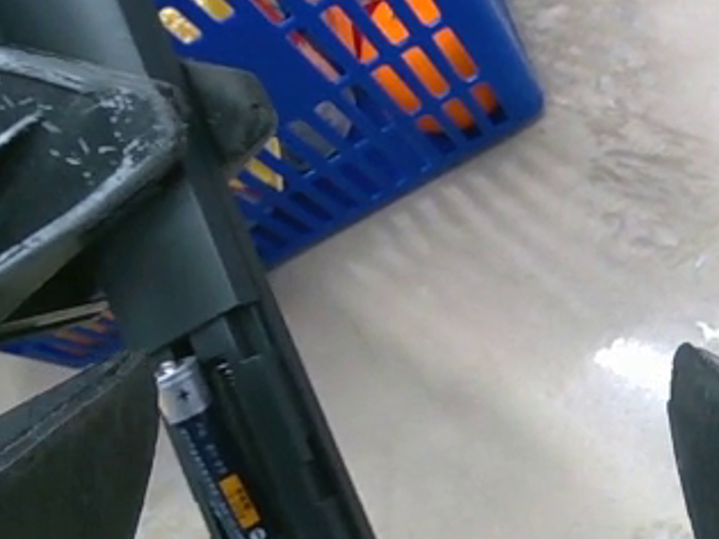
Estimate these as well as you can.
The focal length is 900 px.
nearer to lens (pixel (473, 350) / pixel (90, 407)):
pixel (90, 407)
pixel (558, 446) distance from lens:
37.1 centimeters
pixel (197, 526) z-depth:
46.5 centimeters
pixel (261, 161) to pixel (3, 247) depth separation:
23.4 centimeters
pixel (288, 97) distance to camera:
38.5 centimeters
